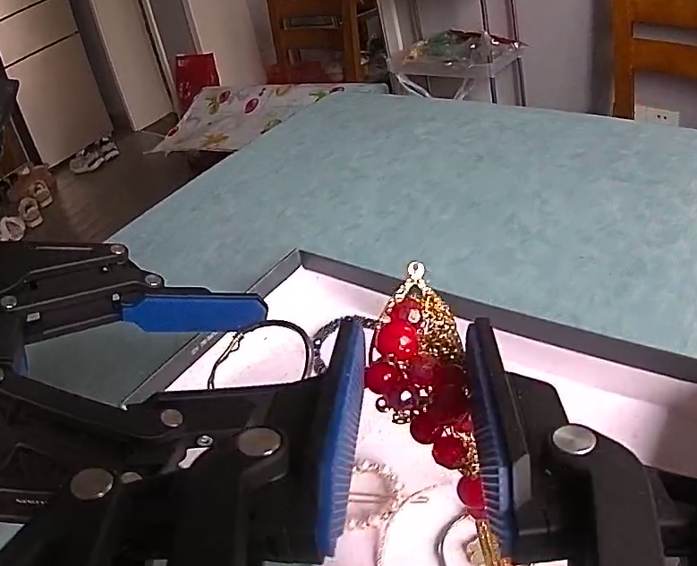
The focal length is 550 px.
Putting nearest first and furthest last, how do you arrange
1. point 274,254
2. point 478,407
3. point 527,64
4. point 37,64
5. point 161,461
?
point 478,407 < point 161,461 < point 274,254 < point 527,64 < point 37,64

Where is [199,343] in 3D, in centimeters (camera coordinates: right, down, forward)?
(-9.6, 4.0, 34.4)

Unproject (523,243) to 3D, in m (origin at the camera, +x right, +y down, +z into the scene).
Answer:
(0.132, -0.028, 0.402)

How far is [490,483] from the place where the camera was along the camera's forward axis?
0.265 feet

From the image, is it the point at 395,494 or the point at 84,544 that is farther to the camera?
the point at 395,494

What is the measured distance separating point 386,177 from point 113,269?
1.141 ft

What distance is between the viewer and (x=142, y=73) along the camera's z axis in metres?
3.189

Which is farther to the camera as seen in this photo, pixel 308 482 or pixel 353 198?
pixel 353 198

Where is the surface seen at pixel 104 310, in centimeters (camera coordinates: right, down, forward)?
(-10.1, 1.4, 21.3)

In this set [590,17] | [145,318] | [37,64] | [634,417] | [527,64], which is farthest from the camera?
[37,64]

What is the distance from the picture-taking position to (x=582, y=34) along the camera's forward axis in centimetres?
115.9

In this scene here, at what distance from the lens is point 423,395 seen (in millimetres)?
126

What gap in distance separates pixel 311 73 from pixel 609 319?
170.5 cm

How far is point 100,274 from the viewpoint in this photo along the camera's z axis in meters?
0.218

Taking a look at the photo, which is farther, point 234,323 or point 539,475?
point 234,323

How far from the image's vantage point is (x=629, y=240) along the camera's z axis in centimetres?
37.2

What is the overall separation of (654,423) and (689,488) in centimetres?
21.7

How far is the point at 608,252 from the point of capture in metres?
0.367

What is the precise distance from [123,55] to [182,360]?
131.66 inches

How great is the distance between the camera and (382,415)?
0.310 meters

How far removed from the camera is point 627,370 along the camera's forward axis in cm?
26.2

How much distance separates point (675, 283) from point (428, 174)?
26.0 cm

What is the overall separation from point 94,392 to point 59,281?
0.208 metres
